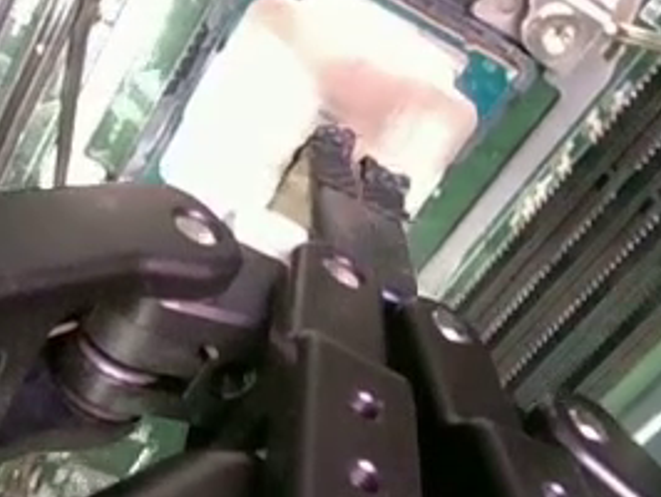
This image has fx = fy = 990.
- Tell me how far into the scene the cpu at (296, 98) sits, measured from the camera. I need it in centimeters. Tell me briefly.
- 16.0 centimeters.
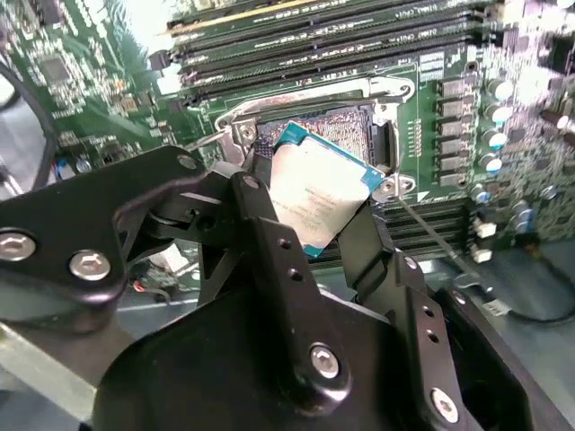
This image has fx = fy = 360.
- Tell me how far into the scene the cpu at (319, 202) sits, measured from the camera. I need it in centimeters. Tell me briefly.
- 14.9 centimeters.
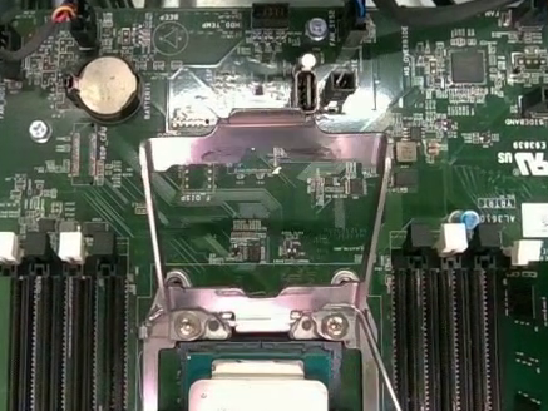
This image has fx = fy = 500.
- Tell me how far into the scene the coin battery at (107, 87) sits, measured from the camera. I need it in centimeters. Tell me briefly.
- 16.1 centimeters.
